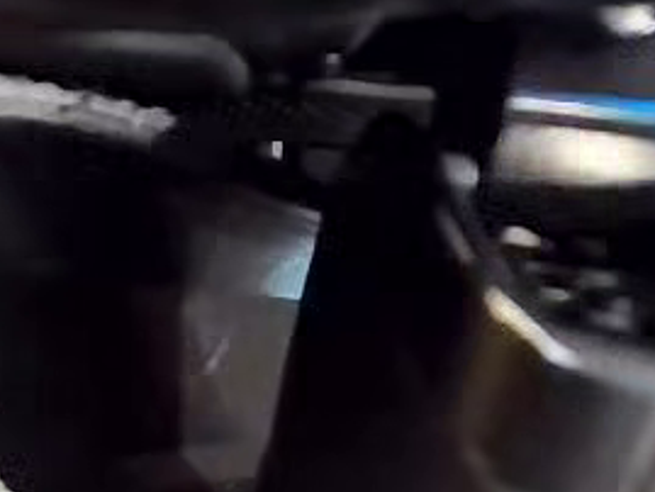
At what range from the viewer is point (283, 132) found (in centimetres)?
8.0

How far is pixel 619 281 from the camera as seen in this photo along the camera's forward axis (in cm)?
5.6

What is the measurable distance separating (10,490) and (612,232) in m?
0.08

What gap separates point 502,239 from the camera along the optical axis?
6.0cm

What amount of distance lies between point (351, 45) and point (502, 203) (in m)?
0.02

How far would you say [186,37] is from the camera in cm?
6.0

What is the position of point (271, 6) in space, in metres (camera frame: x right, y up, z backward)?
(-0.004, 0.018, -0.056)

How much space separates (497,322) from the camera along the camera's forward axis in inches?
1.92

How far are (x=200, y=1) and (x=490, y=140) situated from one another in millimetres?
25

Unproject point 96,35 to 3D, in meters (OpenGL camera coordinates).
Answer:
(-0.019, 0.018, -0.059)

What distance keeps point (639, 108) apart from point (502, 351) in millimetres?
24

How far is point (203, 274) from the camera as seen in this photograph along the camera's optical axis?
0.10 meters

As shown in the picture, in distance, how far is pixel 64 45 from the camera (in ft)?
0.20

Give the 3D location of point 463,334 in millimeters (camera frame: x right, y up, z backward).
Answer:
(9, -6, -51)

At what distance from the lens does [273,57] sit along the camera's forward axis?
65 mm

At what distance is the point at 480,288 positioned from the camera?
0.163 feet
